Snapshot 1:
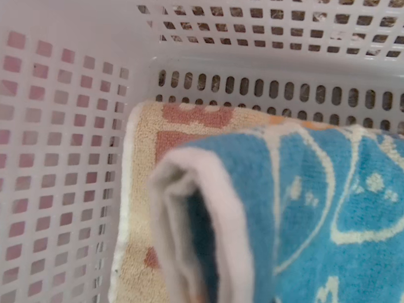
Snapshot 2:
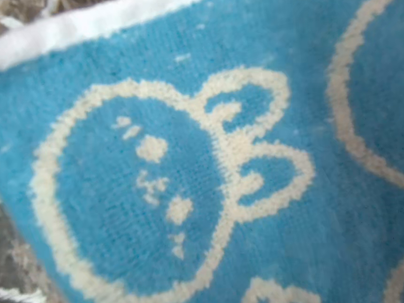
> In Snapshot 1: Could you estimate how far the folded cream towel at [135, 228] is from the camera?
About 0.193 m.
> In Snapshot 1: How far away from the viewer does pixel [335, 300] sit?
About 0.154 m.
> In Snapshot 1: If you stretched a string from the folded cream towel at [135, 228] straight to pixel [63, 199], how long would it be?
About 0.042 m.
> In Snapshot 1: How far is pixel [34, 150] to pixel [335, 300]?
About 0.159 m.
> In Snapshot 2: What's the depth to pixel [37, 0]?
About 0.098 m.
